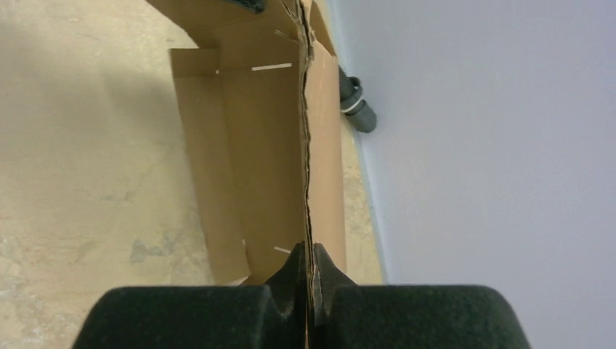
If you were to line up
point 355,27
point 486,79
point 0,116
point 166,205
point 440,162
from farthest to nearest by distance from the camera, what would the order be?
point 355,27, point 440,162, point 486,79, point 166,205, point 0,116

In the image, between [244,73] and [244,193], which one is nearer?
[244,73]

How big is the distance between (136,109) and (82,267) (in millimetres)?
213

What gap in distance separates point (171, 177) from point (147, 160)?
0.039 m

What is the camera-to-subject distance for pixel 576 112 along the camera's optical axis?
43.6 cm

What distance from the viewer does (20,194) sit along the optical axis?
13.81 inches

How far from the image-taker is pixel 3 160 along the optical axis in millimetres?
343

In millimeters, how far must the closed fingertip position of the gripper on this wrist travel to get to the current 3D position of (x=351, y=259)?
563

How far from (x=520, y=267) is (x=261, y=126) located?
1.656 feet

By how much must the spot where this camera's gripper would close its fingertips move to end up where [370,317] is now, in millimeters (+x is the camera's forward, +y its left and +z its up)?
(-116, -8, 12)

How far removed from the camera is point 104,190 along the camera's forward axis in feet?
1.314

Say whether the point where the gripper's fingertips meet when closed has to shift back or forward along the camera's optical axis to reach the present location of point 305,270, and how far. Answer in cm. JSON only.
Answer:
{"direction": "back", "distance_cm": 5.0}

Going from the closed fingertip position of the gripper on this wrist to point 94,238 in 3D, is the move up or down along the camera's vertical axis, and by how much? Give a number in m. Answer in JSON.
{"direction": "down", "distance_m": 0.049}

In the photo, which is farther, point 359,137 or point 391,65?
point 359,137

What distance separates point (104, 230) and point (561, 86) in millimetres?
650

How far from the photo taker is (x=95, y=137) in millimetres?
395

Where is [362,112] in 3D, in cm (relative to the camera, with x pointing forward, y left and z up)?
(63.7, -9.7, 13.4)

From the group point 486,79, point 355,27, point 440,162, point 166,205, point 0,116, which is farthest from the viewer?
point 355,27

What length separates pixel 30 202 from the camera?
356mm

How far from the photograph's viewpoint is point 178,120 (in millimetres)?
459

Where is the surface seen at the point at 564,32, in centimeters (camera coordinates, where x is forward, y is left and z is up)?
(42.2, -33.9, 19.9)

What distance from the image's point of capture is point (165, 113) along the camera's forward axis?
0.448 metres

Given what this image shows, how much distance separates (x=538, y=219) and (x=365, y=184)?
1.081ft

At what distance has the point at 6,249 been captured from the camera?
1.128 feet

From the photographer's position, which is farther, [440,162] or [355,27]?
[355,27]

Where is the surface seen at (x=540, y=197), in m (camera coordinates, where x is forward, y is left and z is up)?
(0.496, -0.360, -0.029)

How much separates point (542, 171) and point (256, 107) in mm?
444
